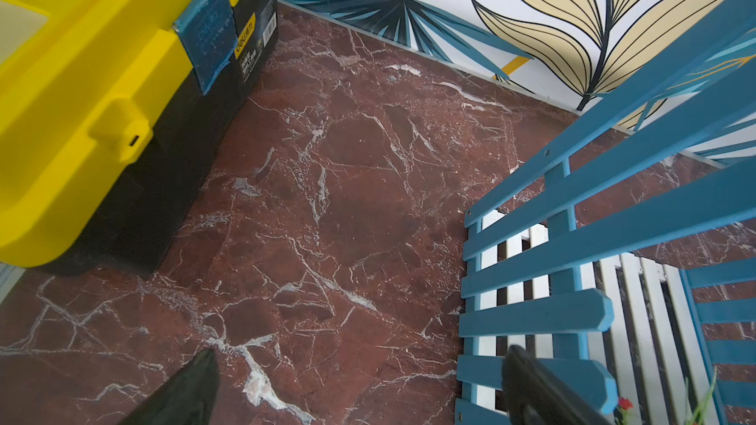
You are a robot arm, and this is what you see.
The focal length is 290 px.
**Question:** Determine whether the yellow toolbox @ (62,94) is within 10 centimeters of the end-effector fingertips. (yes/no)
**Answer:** No

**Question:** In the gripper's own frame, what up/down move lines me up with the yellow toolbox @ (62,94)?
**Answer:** 6.6 centimeters up

